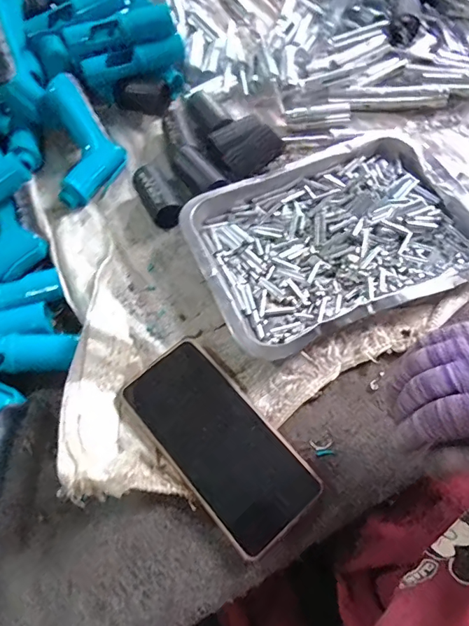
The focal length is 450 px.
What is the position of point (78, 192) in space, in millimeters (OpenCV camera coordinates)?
(-159, -122, 457)

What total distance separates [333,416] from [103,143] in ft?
1.18

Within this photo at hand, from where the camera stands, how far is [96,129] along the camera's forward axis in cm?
47.9

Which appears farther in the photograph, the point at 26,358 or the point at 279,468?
the point at 26,358

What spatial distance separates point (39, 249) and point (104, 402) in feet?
0.56

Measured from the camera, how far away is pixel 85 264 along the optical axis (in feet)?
1.42

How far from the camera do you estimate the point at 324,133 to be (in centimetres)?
50.6

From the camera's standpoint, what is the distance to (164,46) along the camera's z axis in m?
0.52

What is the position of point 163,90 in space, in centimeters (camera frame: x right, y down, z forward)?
(-8.2, -25.5, 51.8)

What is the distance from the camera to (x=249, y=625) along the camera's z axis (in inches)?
15.93

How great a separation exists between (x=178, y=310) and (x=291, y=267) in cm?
11.2

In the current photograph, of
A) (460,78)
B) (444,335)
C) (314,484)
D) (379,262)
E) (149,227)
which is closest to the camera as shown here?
(444,335)

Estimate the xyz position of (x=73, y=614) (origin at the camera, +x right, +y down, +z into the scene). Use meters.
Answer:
(-0.110, 0.205, 0.306)

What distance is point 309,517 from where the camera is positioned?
0.33 meters

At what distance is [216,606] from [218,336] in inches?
7.89

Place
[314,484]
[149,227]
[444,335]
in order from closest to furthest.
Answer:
1. [444,335]
2. [314,484]
3. [149,227]

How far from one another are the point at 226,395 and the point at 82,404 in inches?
4.36

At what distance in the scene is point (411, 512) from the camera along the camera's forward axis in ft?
1.27

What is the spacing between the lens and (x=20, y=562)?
322mm

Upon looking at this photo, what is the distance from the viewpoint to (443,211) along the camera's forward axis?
1.403ft

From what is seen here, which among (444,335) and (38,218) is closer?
(444,335)

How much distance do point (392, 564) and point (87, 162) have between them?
45.6 centimetres

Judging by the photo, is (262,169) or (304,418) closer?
(304,418)
